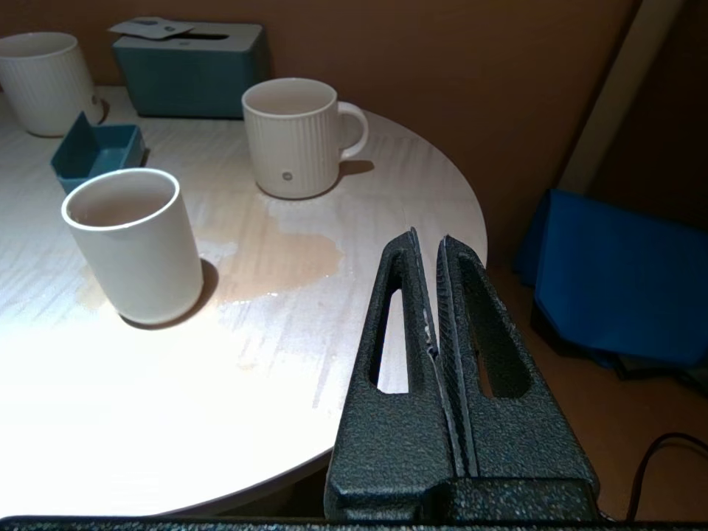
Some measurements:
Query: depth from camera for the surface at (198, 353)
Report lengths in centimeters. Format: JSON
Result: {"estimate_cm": 36.7}
